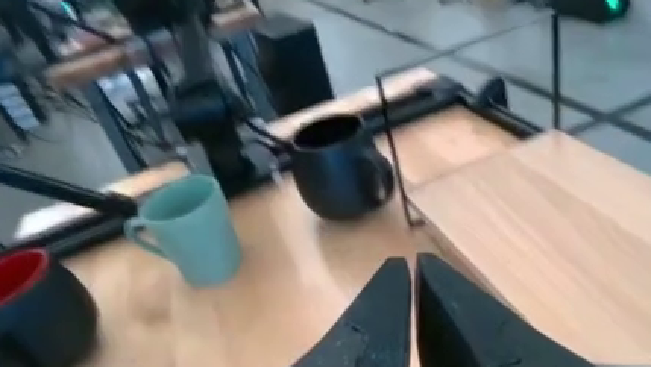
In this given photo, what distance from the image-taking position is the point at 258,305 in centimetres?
50.9

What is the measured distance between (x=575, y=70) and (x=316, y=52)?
1.495 metres

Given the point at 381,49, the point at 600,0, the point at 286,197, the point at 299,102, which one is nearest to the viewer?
the point at 286,197

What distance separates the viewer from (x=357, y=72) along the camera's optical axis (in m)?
3.399

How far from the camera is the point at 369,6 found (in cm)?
478.0

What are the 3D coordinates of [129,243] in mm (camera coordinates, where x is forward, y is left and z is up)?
(688, 265, -82)

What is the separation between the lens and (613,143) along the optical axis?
6.884 ft

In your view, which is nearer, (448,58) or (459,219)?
(459,219)

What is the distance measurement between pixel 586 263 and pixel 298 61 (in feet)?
7.549

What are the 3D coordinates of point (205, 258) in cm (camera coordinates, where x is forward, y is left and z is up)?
(54.0, 12.8, -8.1)

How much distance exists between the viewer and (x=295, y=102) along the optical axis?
8.583 feet

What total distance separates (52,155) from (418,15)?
294.0 cm

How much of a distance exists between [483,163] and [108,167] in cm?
288.2

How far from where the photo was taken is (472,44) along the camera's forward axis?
335.4 cm

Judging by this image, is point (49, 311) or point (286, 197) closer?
point (49, 311)

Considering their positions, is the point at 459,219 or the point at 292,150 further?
the point at 292,150

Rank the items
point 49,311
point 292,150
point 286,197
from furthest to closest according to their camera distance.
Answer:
point 286,197 > point 292,150 > point 49,311

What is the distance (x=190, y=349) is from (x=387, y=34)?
3769 millimetres

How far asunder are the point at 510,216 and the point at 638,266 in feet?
0.385

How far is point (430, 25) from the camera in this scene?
12.616 feet

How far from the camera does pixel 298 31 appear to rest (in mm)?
2511

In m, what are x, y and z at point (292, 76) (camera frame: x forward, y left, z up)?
(2.559, 0.165, 0.543)

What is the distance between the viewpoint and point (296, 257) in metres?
0.561
